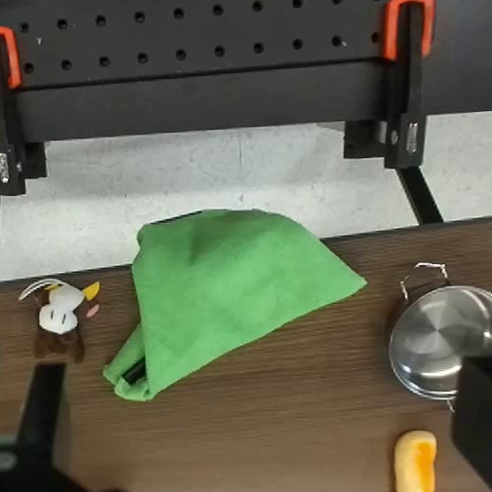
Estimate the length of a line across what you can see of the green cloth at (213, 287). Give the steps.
Physical size ≈ 12.8 cm
Opposite edges: (177, 217), (244, 345)
Size in pixels = √((244 - 177)² + (345 - 217)²) = 144 px
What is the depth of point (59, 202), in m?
1.36
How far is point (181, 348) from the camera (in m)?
0.57
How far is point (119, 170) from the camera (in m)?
1.34
